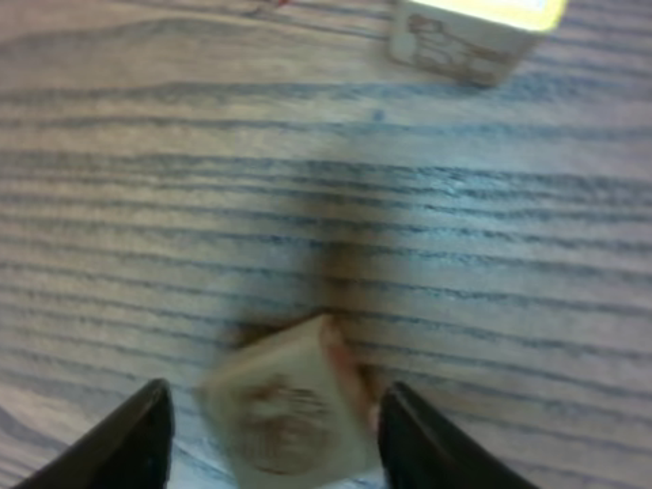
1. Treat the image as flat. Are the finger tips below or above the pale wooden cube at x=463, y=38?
Below.
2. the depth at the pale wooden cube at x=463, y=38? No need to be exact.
4 in.
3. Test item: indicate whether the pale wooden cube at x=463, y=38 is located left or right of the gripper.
Right.
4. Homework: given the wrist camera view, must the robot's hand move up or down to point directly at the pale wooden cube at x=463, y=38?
Up.
